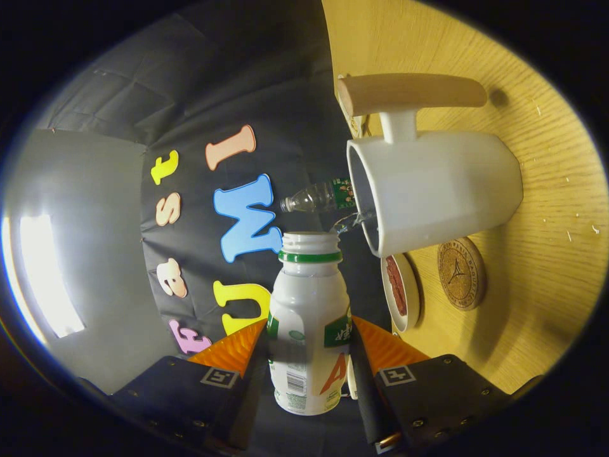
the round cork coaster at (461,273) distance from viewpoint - 121mm
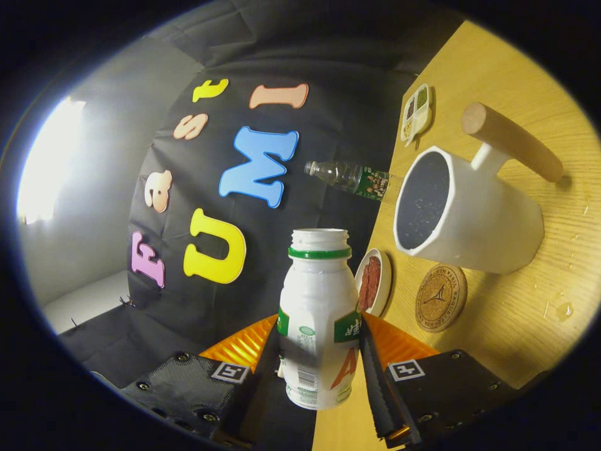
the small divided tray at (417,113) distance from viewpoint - 337mm
